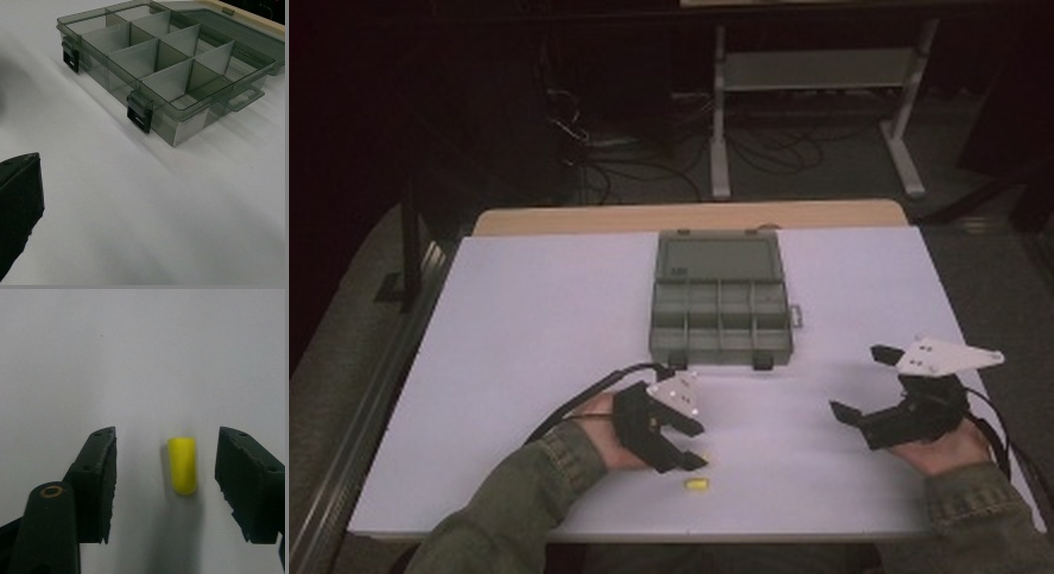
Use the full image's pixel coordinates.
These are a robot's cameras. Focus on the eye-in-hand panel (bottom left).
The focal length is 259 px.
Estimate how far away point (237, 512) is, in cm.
8.3
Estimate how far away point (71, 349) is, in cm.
14.0
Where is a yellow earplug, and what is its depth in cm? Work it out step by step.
Position in the image: (182, 465)
Edge pixels: (181, 437), (183, 494)
Size in the image = √((183 - 181)² + (494 - 437)²) = 57 px
True size ≈ 2.5 cm
Depth = focal length · true size / size in the image = 259 · 2.5 / 57 = 11.4 cm
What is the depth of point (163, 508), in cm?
11.8
